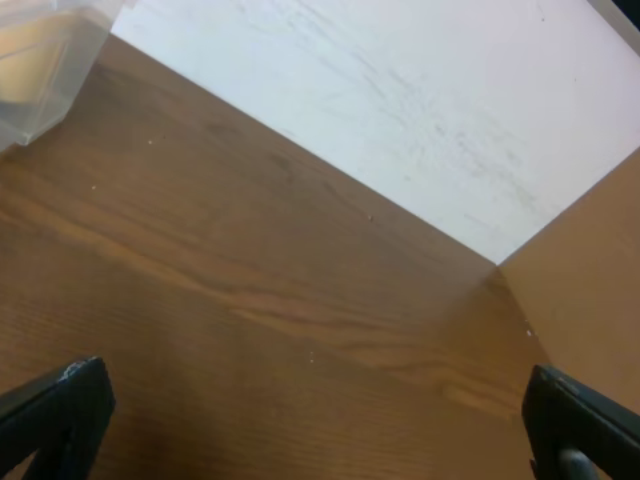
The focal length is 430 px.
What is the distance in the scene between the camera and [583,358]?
0.59m

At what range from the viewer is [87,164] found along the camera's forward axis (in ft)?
1.09

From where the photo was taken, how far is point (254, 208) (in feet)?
1.42

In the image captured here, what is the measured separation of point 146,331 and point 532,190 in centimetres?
62.5

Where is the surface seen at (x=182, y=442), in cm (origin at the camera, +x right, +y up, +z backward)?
(-7.5, -10.9, -23.1)

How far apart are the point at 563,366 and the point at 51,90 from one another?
67.3 centimetres

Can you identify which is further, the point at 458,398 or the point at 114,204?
the point at 458,398

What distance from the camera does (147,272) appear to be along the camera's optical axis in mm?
297

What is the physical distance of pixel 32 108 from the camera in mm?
281

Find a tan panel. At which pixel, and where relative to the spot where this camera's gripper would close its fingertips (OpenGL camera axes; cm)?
(635,267), offset (42.5, -0.2, -49.0)

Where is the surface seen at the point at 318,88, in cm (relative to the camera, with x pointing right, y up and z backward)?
(-0.3, 19.8, -56.6)

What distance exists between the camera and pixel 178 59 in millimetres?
532

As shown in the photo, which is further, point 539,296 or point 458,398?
point 539,296

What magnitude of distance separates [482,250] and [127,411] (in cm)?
66.0

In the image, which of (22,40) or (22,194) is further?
(22,194)

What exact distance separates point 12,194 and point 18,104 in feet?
0.19

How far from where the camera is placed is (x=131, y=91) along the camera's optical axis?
17.63 inches

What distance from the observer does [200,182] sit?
411 mm
